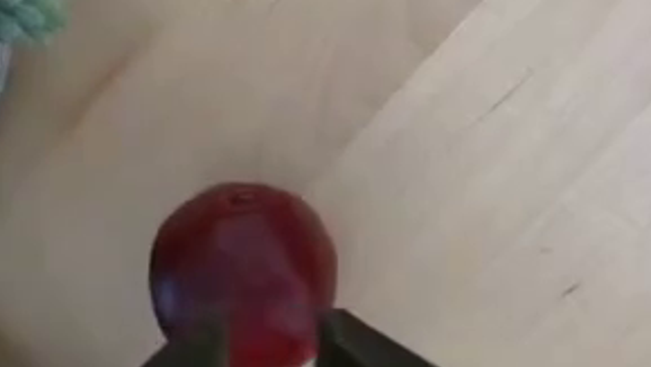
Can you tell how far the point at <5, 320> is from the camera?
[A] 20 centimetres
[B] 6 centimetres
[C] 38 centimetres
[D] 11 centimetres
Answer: A
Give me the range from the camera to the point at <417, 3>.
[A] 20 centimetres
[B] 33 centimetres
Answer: A
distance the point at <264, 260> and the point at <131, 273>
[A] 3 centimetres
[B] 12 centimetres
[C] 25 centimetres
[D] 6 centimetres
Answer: D
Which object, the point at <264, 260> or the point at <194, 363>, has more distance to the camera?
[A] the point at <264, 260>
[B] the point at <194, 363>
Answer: A
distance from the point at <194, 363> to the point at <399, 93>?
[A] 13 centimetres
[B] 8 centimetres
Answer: A
